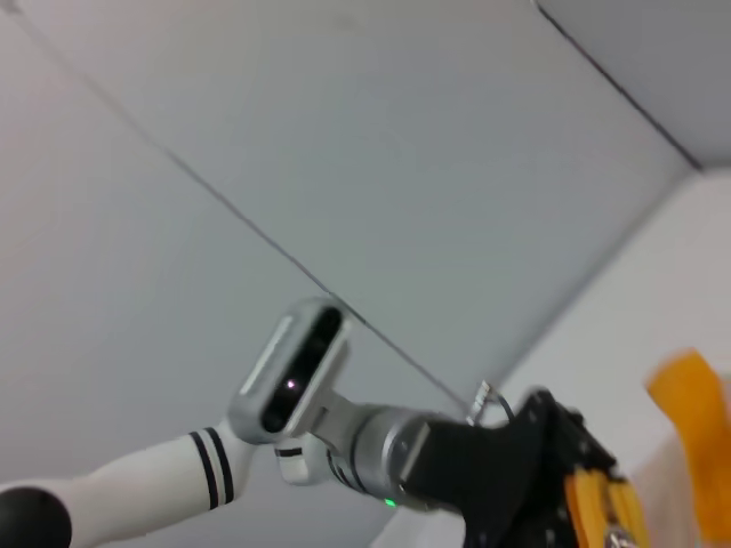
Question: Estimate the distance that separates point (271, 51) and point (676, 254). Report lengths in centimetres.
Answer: Close to 48.5 cm.

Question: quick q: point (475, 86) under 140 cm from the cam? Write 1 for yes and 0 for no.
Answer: 1

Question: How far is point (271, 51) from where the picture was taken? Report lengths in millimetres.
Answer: Roughly 769 mm from the viewpoint.

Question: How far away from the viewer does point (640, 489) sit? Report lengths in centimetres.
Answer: Estimated at 49.7 cm.

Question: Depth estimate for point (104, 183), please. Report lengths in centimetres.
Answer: I'd estimate 74.4 cm.

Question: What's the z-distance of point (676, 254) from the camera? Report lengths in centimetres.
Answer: Point (676, 254) sits about 72.1 cm away.

